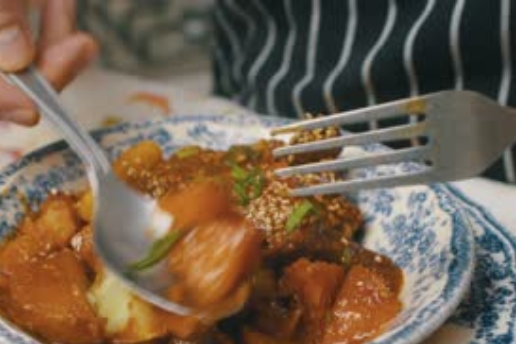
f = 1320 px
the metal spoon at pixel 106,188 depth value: 21 inches
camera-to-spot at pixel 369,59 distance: 28 inches
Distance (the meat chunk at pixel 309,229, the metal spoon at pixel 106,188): 3 inches
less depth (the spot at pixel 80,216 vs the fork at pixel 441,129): the fork at pixel 441,129
